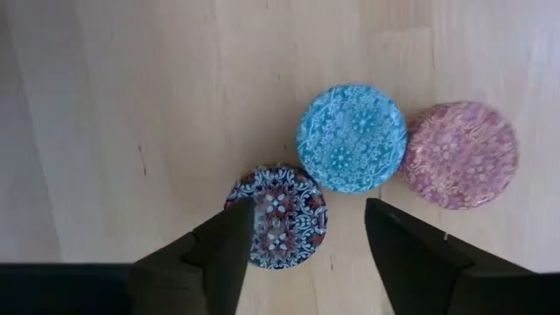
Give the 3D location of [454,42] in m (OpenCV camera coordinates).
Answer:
(0.114, -0.078, 0.185)

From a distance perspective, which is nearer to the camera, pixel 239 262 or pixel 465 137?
pixel 239 262

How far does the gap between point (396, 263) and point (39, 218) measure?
0.244 metres

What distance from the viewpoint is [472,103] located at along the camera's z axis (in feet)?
0.507

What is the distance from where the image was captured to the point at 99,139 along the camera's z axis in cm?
19.7

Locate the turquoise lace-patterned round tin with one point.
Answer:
(351, 136)

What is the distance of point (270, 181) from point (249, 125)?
0.175 feet

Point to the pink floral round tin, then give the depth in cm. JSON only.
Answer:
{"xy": [460, 153], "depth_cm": 15.6}

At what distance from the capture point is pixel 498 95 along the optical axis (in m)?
0.189

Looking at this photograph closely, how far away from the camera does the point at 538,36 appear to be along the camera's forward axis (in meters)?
0.184

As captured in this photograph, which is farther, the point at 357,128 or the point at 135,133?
the point at 135,133

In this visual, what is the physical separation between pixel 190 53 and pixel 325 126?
0.348 ft

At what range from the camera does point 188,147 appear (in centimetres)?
19.7

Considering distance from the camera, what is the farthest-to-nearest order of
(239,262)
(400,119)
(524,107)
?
(524,107)
(400,119)
(239,262)

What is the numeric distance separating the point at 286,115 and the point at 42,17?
17.6 centimetres

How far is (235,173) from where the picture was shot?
0.652ft

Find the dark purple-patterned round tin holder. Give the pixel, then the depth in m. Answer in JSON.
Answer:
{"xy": [277, 215], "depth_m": 0.158}

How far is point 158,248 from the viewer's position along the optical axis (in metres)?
0.206

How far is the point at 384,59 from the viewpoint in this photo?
18.8 centimetres

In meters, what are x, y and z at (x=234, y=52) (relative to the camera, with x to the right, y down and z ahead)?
(-0.032, -0.072, 0.189)
